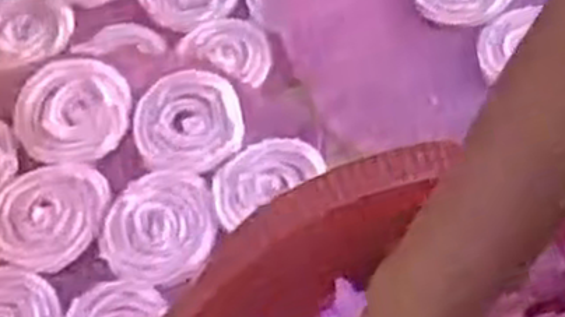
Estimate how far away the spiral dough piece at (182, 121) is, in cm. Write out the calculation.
Edge pixels: (132, 122), (244, 122)
Real size ~ 7.8 cm
Size in pixels = 244 - 132 = 112 px
Focal length ~ 1040 px
Distance = focal length * real size / size in pixels = 1040 * 7.8 / 112 = 72.4 cm
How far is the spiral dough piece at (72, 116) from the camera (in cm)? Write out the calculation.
Edge pixels: (13, 112), (131, 112)
Real size ~ 8.3 cm
Size in pixels = 131 - 13 = 118 px
Distance = focal length * real size / size in pixels = 1040 * 8.3 / 118 = 73.2 cm
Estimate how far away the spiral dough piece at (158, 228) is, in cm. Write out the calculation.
Edge pixels: (101, 232), (217, 231)
Real size ~ 7.6 cm
Size in pixels = sqrt((217 - 101)**2 + (232 - 231)**2) = 116 px
Distance = focal length * real size / size in pixels = 1040 * 7.6 / 116 = 68.1 cm
